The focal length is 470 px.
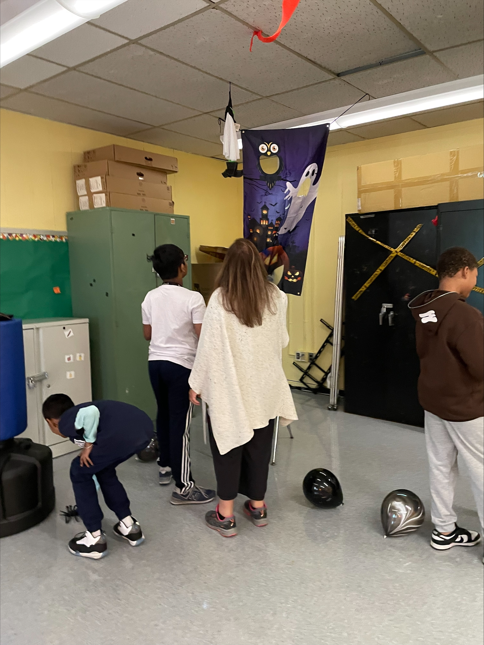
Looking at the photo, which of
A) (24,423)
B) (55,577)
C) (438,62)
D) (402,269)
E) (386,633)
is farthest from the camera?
(402,269)

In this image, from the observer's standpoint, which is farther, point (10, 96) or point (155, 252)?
point (10, 96)

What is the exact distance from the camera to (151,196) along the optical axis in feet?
14.2

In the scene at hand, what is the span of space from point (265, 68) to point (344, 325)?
95.0 inches

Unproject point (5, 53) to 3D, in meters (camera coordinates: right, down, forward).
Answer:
(-1.29, -1.47, 2.59)

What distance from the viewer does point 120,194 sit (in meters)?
4.03

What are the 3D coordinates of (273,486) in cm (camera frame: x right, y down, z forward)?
(21, 107, 310)

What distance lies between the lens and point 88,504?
7.66ft

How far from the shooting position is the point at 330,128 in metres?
3.95

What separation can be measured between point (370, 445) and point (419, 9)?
2.93 meters

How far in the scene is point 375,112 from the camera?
370cm

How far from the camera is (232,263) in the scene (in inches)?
94.5

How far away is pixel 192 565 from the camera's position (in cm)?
228

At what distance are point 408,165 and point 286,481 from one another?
2873 mm

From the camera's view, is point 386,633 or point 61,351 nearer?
point 386,633

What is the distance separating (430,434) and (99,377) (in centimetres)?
280

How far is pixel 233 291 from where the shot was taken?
7.72 ft

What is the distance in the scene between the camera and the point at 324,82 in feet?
11.3

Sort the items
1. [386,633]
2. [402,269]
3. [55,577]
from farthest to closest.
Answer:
[402,269] > [55,577] > [386,633]

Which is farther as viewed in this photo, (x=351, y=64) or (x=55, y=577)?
(x=351, y=64)

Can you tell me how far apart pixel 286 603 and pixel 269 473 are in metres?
1.30

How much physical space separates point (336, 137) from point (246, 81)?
170cm

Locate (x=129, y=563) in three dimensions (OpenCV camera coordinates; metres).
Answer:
(-0.55, 1.18, 2.31)
